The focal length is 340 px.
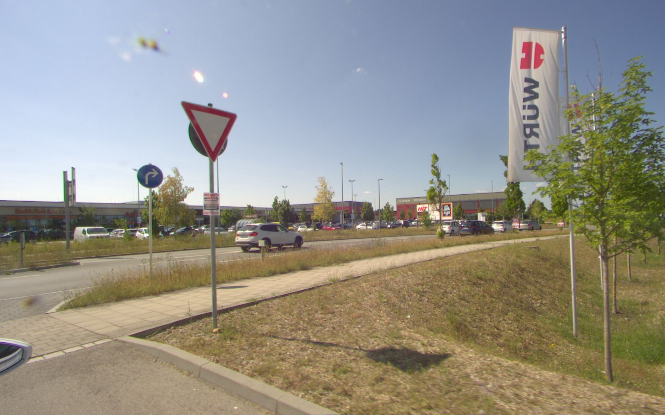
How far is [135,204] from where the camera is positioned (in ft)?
230

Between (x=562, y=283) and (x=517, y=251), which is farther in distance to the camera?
(x=517, y=251)

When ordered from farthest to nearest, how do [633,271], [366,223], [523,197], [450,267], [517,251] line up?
[366,223] > [523,197] > [633,271] > [517,251] > [450,267]

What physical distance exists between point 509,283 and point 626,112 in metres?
6.40

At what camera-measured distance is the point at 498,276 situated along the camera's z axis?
35.6 ft

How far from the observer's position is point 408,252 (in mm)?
15868

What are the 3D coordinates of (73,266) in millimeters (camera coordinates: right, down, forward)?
(-10011, 1950, 13104)

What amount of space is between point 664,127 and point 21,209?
258ft

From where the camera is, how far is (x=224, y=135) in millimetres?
4804

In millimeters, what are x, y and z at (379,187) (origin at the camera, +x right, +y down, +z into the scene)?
(6352, -3393, 46542)

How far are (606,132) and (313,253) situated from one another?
897cm

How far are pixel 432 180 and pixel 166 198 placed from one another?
22203mm

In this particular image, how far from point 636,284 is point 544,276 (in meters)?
6.37

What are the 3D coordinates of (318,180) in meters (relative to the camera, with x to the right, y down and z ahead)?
(-1.83, -4.01, 42.52)

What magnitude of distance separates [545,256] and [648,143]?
10.9 meters

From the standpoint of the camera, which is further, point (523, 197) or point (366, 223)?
point (366, 223)

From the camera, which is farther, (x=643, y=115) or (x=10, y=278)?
(x=10, y=278)

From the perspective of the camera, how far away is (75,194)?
734 inches

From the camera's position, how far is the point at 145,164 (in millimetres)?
8937

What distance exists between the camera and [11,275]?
11.1 meters

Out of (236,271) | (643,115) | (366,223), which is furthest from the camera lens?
(366,223)

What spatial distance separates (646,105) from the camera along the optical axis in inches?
229

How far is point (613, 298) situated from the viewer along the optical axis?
12589 millimetres
